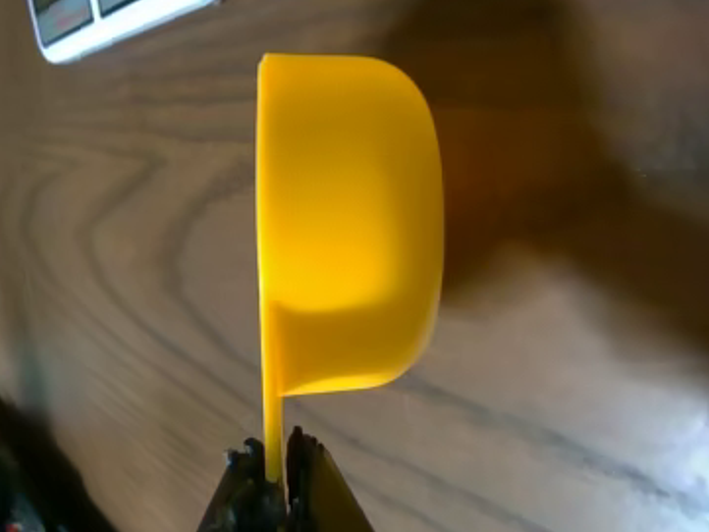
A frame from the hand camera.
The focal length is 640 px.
Which one is more in the foreground, the spot at pixel column 462, row 531 or the spot at pixel column 199, row 128? Tell me briefly.
Answer: Looks like the spot at pixel column 462, row 531.
Which one is more in the foreground, the spot at pixel column 568, row 326 or the spot at pixel column 425, row 511? Tell me briefly.
Answer: Looks like the spot at pixel column 568, row 326.
Which one is more in the foreground, the spot at pixel column 209, row 103 or the spot at pixel column 433, row 97? Tell me briefly.
Answer: Looks like the spot at pixel column 433, row 97.
Checking: how far is the spot at pixel column 307, row 462 from my camera right now in mm? A rough figure will do. Tell me briefly.
Answer: Close to 84 mm.
So how far is the spot at pixel column 307, row 462 from the spot at pixel column 568, row 326 in mm? A rough figure will do. Answer in a sentence.
Answer: It comes to 61 mm.
how far apart the spot at pixel column 199, row 128 and the spot at pixel column 433, row 97
Report lengths in mm. A rough figure will do. Tell me briefly.
Answer: roughly 100 mm
how far is the spot at pixel column 425, row 511 from the spot at pixel column 462, row 531 in real life
Report lengths in mm. A rough figure will do. Tell me briefly.
Answer: Looks like 11 mm.
